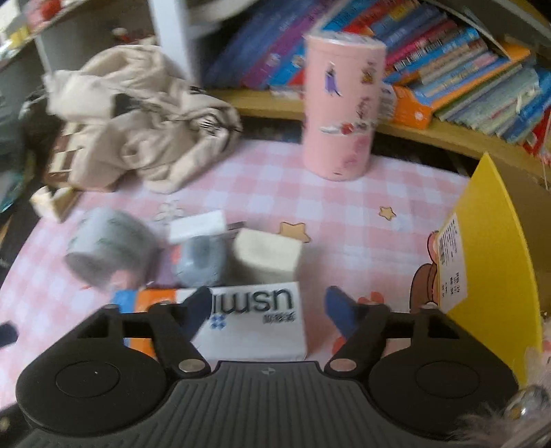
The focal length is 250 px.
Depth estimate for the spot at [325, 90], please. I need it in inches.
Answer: 8.5 inches.
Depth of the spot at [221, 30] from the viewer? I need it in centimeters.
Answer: 31.7 centimeters from the camera.
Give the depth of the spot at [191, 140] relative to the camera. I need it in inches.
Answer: Around 12.5 inches.
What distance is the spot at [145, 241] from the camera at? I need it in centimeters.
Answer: Estimated at 19.2 centimeters.
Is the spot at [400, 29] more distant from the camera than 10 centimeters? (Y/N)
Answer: Y
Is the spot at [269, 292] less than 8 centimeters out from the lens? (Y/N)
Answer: N
